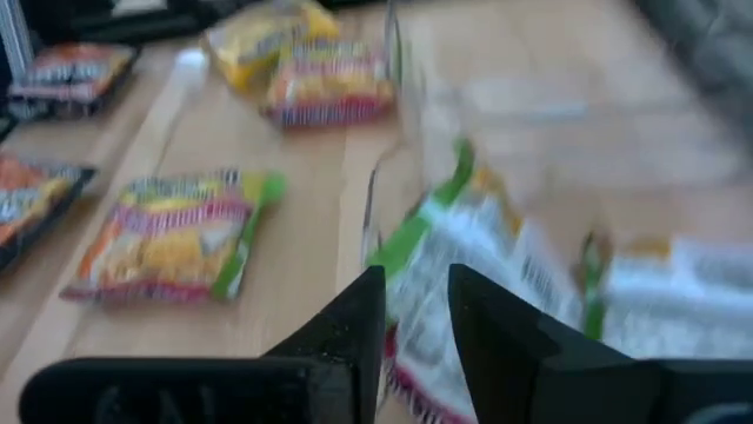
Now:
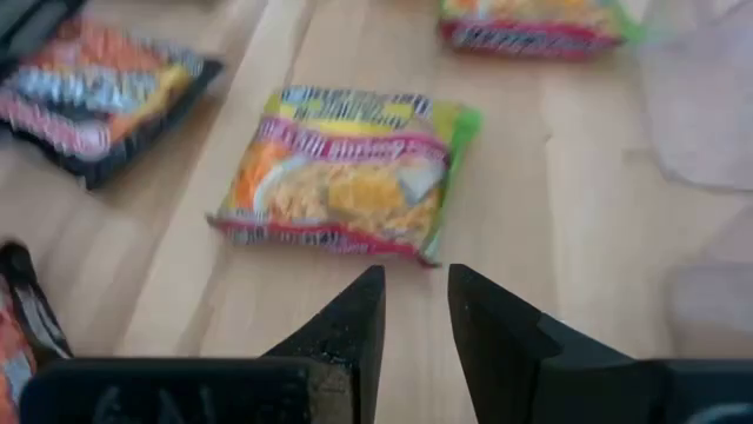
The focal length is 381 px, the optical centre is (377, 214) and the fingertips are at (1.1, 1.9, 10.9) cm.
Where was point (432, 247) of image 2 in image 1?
[232, 287]
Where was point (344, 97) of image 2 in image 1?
[171, 180]
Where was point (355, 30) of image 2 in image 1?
[211, 128]
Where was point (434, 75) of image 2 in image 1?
[265, 151]
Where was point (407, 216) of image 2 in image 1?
[202, 265]
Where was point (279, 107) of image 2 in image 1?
[124, 197]
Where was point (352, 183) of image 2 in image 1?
[162, 245]
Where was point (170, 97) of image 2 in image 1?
[50, 202]
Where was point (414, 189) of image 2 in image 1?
[210, 243]
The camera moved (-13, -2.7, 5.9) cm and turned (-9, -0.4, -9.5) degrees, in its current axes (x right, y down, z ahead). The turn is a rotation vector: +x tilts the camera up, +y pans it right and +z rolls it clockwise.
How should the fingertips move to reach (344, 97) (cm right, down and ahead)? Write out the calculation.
Match in image 1: (171, 180)
Lens distortion: small
With the camera's turn undone = (171, 180) rotated by (9, 0.4, 9.5) degrees = (181, 84)
Shift in x = 181 - 344 = -163 px
Pixels from centre = 181 - 377 = -196 px
Depth = (focal length × move right - pixels from centre × move ahead) / shift = (381 × (-13) - (-196) × 5.9) / (-163) = (-4953 - (-1156.4)) / (-163) = -3796.6 / (-163) = 23.3 cm
Right of the camera = (x - centre x) × depth / focal length = (344 - 377) × 23.3 / 381 = -2.0 cm
Down from the camera = (y - centre y) × depth / focal length = (97 - 214) × 23.3 / 381 = -7.2 cm
Offset = (right, down, depth) - fingertips = (-2.0, -7.2, 23.3) - (1.1, 1.9, 10.9) = (-3.1, -9.1, 12.4) cm
If I closed now, would that point be between the fingertips? no
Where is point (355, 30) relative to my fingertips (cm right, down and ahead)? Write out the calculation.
Match in image 1: (211, 128)
Lens distortion: small
With the camera's turn undone = (211, 128) rotated by (9, 0.4, 9.5) degrees = (227, 35)
Shift in x = 227 - 355 = -128 px
Pixels from centre = 227 - 377 = -150 px
Depth = (focal length × move right - pixels from centre × move ahead) / shift = (381 × (-13) - (-150) × 5.9) / (-128) = (-4953 - (-885)) / (-128) = -4068 / (-128) = 31.8 cm
Right of the camera ≈ -1.8 cm
Down from the camera ≈ -15.5 cm
Offset = (right, down, depth) - fingertips = (-1.8, -15.5, 31.8) - (1.1, 1.9, 10.9) = (-2.9, -17.4, 20.9) cm
If I closed now, would that point be between the fingertips? no
